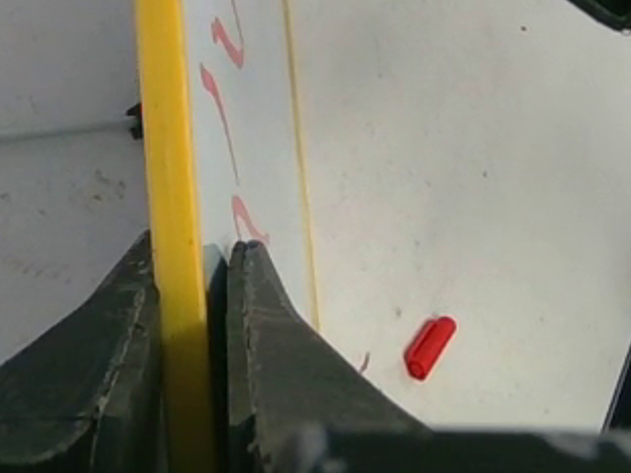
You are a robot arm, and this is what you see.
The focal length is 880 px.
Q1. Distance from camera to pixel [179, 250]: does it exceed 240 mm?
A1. no

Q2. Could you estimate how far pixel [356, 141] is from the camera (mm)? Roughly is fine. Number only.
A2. 467

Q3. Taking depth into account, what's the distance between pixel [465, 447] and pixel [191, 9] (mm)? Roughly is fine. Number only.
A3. 99

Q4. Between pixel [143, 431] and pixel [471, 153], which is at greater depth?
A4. pixel [471, 153]

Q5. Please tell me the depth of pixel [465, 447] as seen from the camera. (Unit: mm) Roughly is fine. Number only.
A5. 35

